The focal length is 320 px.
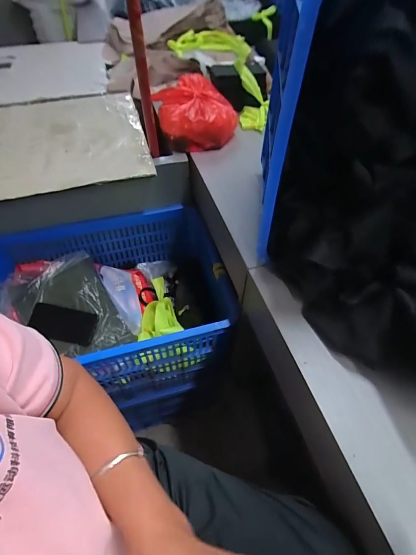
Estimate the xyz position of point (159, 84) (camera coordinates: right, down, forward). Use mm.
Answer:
(-159, -632, 1051)

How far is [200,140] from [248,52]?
58.9 cm

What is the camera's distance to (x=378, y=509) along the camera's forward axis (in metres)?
0.369

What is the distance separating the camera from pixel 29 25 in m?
1.510

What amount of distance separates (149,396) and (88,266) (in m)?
0.389

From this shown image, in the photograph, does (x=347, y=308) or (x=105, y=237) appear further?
(x=105, y=237)

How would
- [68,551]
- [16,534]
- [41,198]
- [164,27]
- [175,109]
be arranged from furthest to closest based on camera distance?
1. [164,27]
2. [175,109]
3. [41,198]
4. [68,551]
5. [16,534]

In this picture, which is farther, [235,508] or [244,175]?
[244,175]

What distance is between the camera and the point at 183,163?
80.1cm

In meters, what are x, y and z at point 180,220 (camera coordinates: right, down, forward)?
(-0.079, -0.164, 0.927)

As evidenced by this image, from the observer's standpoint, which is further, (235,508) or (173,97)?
(173,97)

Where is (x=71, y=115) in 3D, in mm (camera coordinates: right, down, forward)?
(-363, -431, 853)

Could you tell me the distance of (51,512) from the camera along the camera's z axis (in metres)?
0.235

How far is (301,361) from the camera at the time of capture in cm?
48.3

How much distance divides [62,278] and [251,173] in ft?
1.800

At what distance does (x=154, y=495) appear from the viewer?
0.282 m

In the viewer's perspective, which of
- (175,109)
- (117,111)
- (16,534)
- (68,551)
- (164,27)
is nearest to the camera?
(16,534)

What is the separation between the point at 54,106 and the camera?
0.901 m

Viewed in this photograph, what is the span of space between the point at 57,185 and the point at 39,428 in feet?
1.947

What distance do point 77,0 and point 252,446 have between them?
224.0 cm

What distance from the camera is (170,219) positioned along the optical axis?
3.002ft

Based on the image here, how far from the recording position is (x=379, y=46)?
1.097ft

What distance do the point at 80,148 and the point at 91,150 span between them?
1.69 inches
